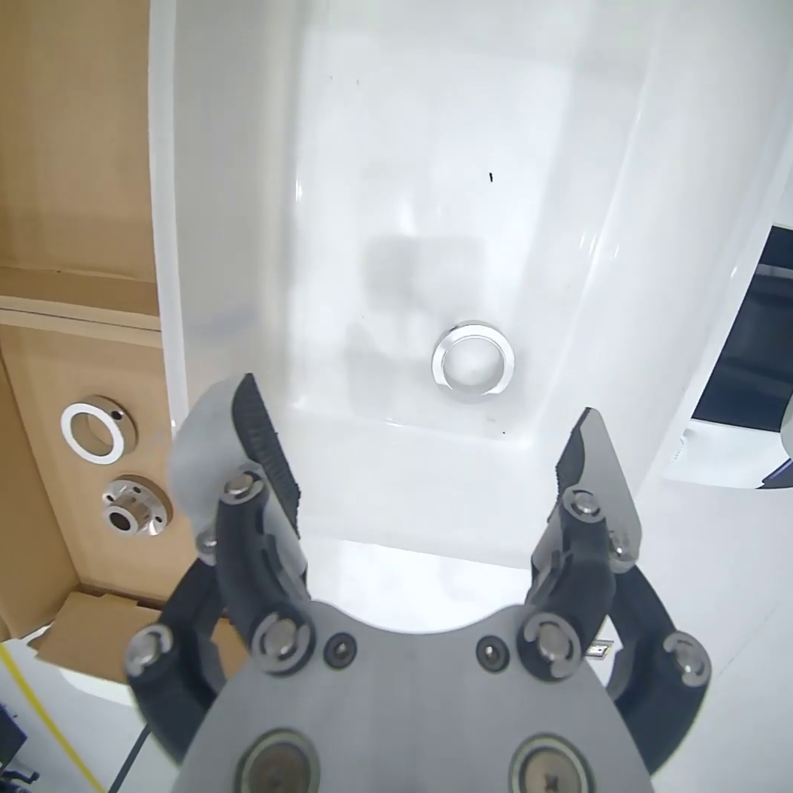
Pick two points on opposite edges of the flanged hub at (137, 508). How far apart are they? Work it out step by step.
Physical span: about 4.6 cm
Edge pixels: (137, 476), (137, 535)
Span in pixels = 535 - 476 = 59 px
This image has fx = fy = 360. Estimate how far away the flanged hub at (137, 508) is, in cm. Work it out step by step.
Distance = focal length * physical span / span in pixels = 360 * 4.6 / 59 = 28.1 cm
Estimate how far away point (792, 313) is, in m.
0.524
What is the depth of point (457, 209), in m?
0.196
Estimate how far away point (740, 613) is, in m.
1.258
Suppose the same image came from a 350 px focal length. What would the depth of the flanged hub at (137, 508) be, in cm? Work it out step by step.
Distance = focal length * physical span / span in pixels = 350 * 4.6 / 59 = 27.3 cm
